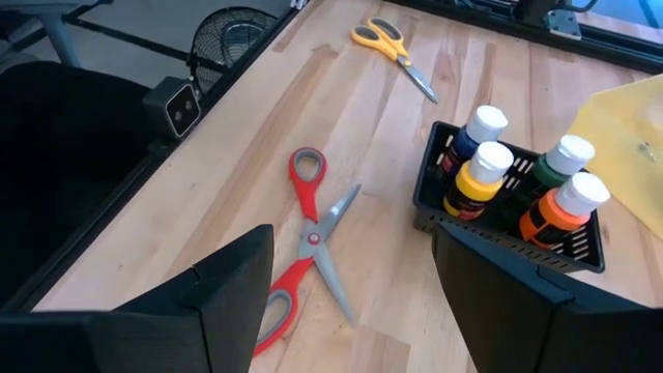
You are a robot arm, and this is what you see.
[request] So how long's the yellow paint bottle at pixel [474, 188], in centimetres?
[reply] ~6.9 cm
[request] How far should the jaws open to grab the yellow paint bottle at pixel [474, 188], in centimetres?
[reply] ~3.1 cm
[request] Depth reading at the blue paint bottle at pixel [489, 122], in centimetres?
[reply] ~27.2 cm
